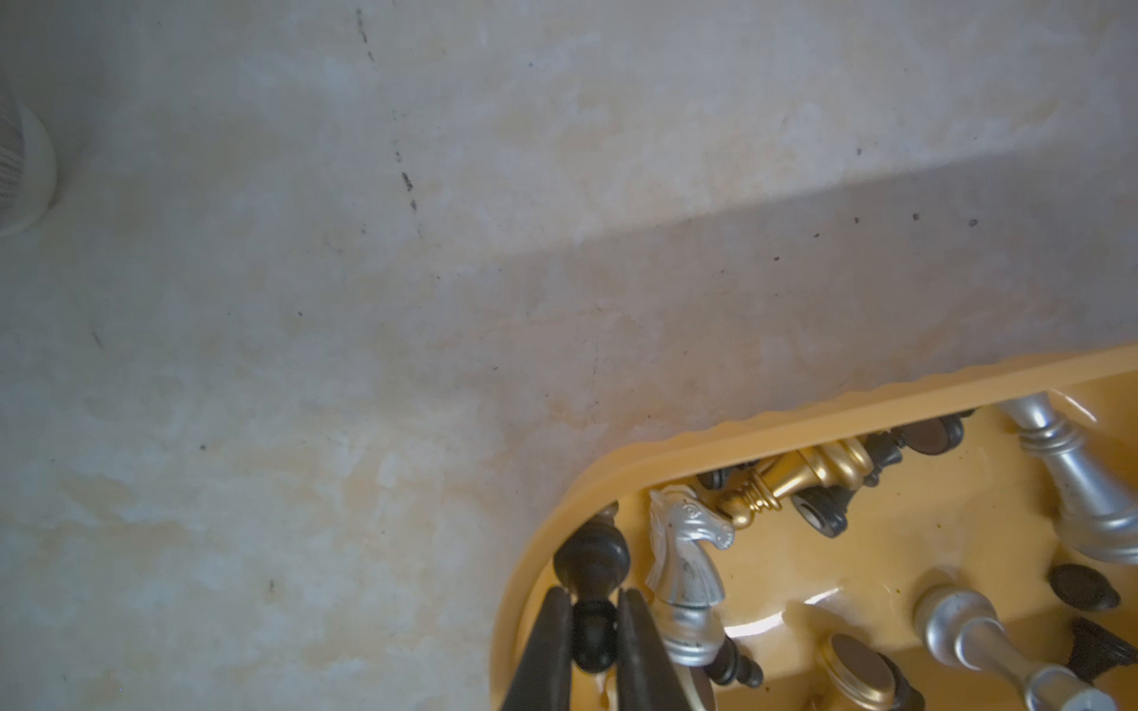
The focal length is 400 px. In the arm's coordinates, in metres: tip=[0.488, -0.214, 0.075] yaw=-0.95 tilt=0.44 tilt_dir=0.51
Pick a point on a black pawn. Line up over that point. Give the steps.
Black pawn: at (593, 557)
Spot straight below the gripper: (579, 595)
Error right in the image ~ 0.004 m
Error up in the image ~ 0.007 m
Image right, in the arm's axes = (cos(yaw), sin(yaw)) = (cos(-0.95), sin(-0.95)) = (0.582, -0.813)
Image up, in the arm's axes = (-sin(yaw), cos(yaw)) = (0.813, 0.582)
Move = error right * image right + error up * image up = 0.004 * (0.582, -0.813) + 0.007 * (0.813, 0.582) = (0.008, 0.001) m
Goal = tip + move = (0.488, -0.214) + (0.008, 0.001) = (0.496, -0.213) m
Length of the move = sqrt(0.008**2 + 0.001**2) = 0.008 m
Lined up already (within 0.02 m)? 0.008 < 0.02, so yes
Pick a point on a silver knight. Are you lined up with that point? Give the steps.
Silver knight: at (683, 554)
Spot straight below the gripper: (579, 595)
Error right in the image ~ 0.038 m
Error up in the image ~ -0.012 m (as if seen from straight overhead; perspective puts the point's pixel above the landing spot)
Image right, in the arm's axes = (cos(yaw), sin(yaw)) = (cos(-0.95), sin(-0.95)) = (0.582, -0.813)
Image up, in the arm's axes = (-sin(yaw), cos(yaw)) = (0.813, 0.582)
Move = error right * image right + error up * image up = 0.038 * (0.582, -0.813) + (-0.012) * (0.813, 0.582) = (0.012, -0.038) m
Goal = tip + move = (0.488, -0.214) + (0.012, -0.038) = (0.500, -0.252) m
Length of the move = sqrt(0.012**2 + (-0.038)**2) = 0.040 m
Lined up (within 0.02 m)? 0.040 >= 0.02, so no
